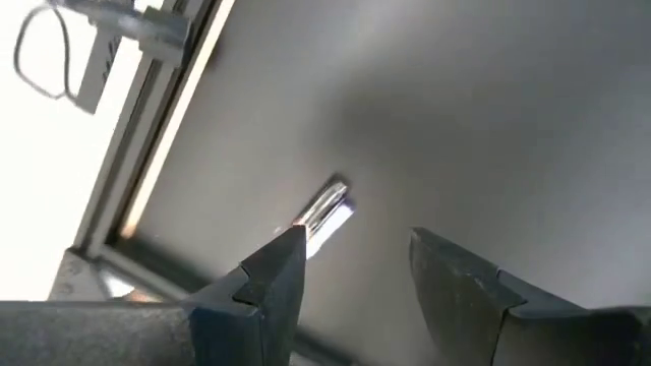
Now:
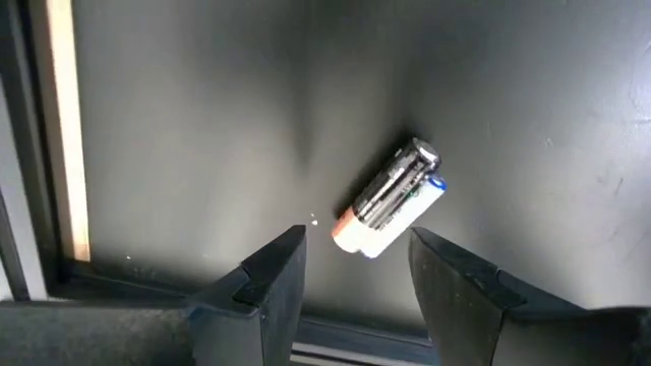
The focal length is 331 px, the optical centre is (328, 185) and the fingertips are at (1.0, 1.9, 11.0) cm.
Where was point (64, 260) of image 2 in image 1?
[116, 232]
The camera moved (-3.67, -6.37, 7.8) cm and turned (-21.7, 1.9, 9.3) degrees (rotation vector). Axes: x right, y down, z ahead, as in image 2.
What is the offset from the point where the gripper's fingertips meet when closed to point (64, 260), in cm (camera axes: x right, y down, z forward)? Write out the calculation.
Match in image 1: (116, 232)
Lens distortion: small
Corrected for the turn = (116, 232) rotated by (21.7, -1.9, -9.3) degrees = (101, 141)
Disparity in y = 141 - 260 = -119 px
Pixels from centre = 141 - 185 = -44 px
Depth = (focal length * move down - pixels from centre * move ahead) / disparity = (331 * (-6.37) - (-44) * 7.8) / (-119) = (-2108.47 - (-343.2)) / (-119) = -1765.27 / (-119) = 14.8 cm
Right of the camera: about -12.0 cm
Down from the camera: about 3.4 cm
From the fingertips = (right, down, depth) - fingertips = (-12.0, 3.4, 14.8) - (1.0, 1.9, 11.0) = (-13.0, 1.5, 3.8) cm
Would the fingertips close on that exact spot? no
